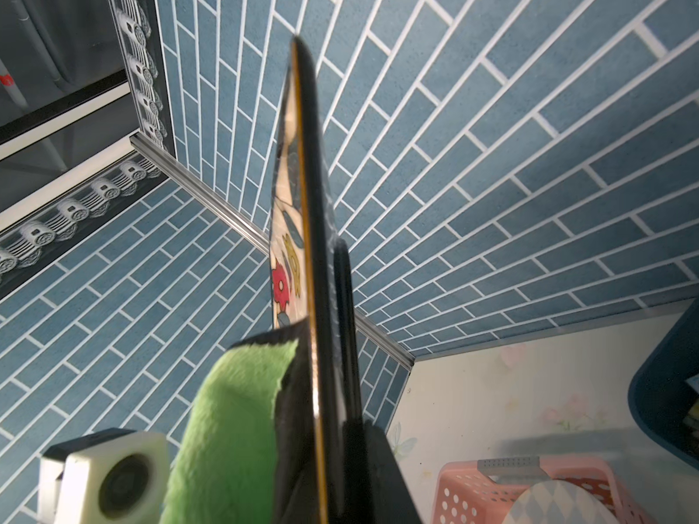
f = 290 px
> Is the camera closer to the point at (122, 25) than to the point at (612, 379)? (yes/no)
no
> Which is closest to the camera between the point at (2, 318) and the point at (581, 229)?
point at (581, 229)
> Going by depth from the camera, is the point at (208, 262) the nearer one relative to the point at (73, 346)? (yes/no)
no
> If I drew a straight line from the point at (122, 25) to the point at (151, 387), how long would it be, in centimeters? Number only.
63.5
